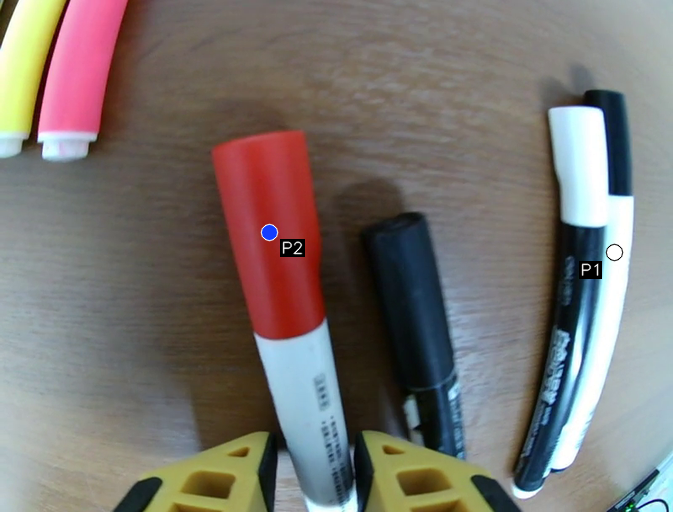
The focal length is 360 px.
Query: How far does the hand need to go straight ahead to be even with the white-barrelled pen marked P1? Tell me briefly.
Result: 10 millimeters ahead.
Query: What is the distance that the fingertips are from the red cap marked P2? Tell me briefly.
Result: About 63 millimeters.
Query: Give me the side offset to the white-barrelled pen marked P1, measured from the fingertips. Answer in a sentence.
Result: It's 83 millimeters to the right.
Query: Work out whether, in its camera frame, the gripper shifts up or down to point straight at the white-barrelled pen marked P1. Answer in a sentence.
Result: Shift up.
